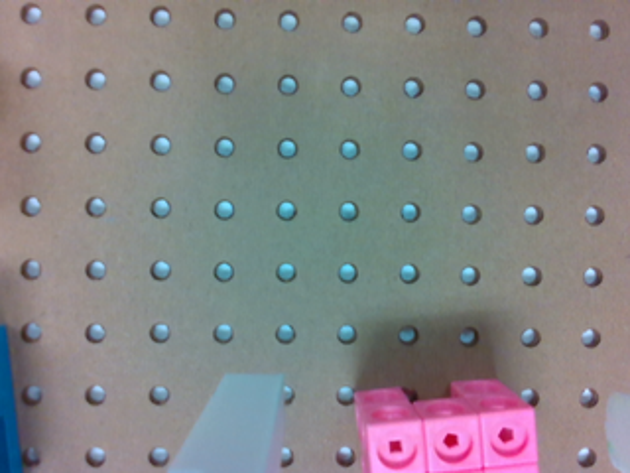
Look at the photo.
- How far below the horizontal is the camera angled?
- 87 degrees.
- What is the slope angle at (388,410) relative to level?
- 82 degrees.
